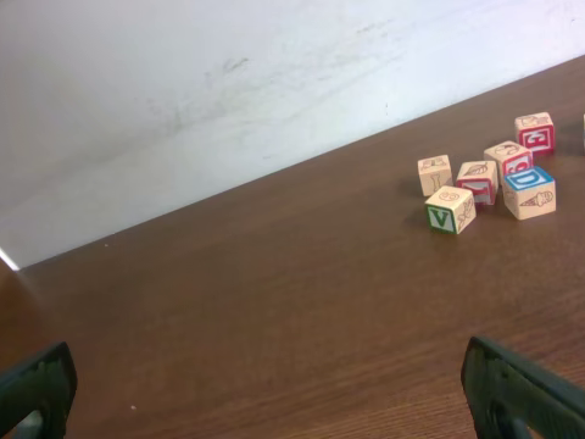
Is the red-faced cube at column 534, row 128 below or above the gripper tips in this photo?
above
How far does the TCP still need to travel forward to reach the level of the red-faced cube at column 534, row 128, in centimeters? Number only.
32.4
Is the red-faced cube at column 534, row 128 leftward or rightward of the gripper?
right
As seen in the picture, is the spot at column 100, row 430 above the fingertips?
no
